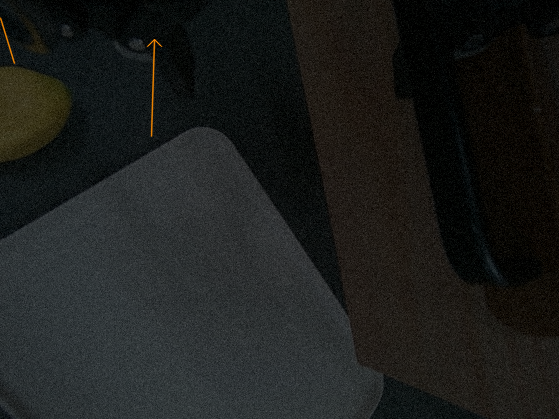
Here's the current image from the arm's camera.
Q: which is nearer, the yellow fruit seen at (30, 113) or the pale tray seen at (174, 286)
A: the yellow fruit
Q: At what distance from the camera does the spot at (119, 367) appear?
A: 274 mm
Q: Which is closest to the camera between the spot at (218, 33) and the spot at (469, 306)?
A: the spot at (469, 306)
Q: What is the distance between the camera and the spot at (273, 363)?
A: 345 mm
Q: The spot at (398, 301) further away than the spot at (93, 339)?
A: no
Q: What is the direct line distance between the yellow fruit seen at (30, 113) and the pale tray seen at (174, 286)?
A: 175 mm
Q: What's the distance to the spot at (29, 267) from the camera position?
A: 253 mm
